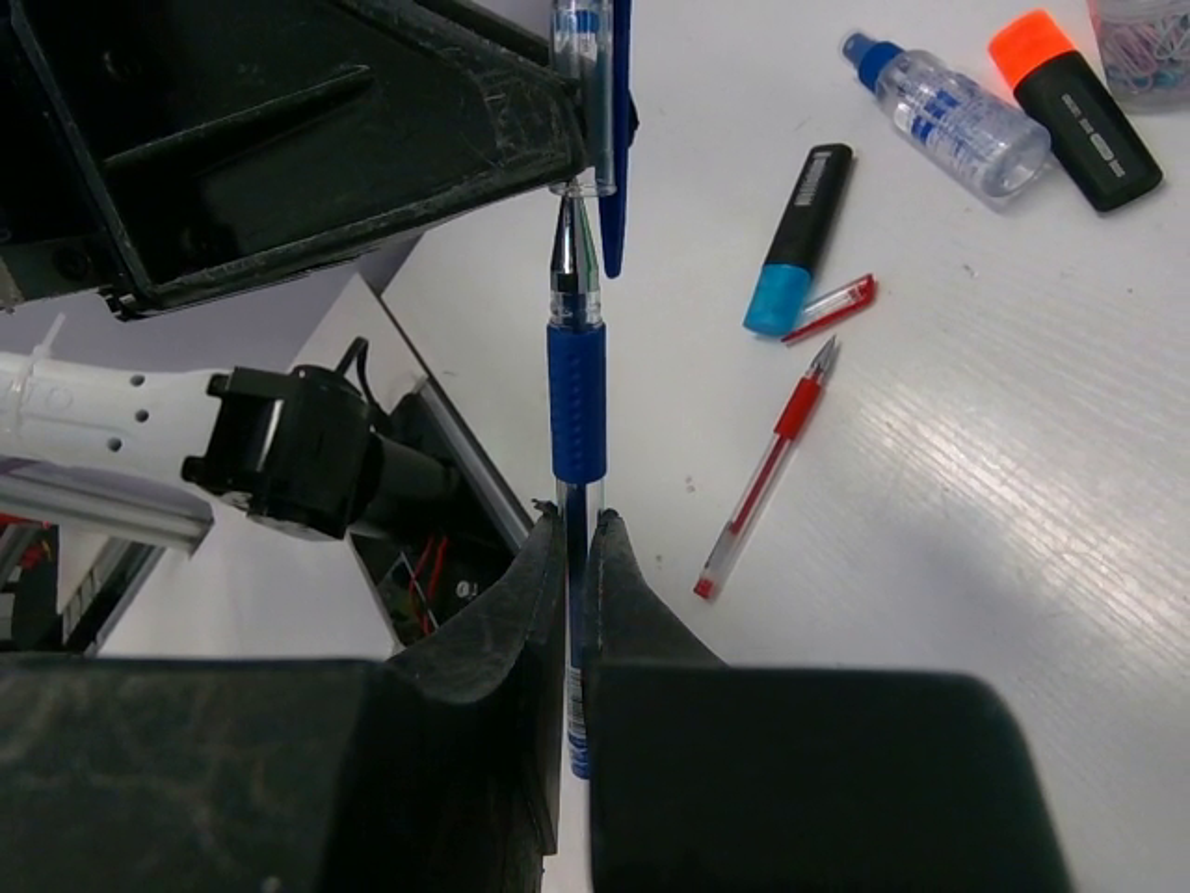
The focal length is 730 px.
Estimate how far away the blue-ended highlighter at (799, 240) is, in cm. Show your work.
Actual size ≈ 10.6 cm
Opposite edges: (766, 335), (834, 144)
Apparent size = √((834 − 766)² + (335 − 144)²) = 203 px
Distance from the camera = focal length × actual size / apparent size = 730 × 10.6 / 203 = 38.1 cm
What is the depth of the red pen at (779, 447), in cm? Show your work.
Actual size ≈ 13.5 cm
Opposite edges: (703, 598), (835, 339)
Apparent size = √((835 − 703)² + (598 − 339)²) = 291 px
Distance from the camera = focal length × actual size / apparent size = 730 × 13.5 / 291 = 33.9 cm
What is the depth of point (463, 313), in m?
0.551
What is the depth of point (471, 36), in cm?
10.5
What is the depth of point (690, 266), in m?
0.419
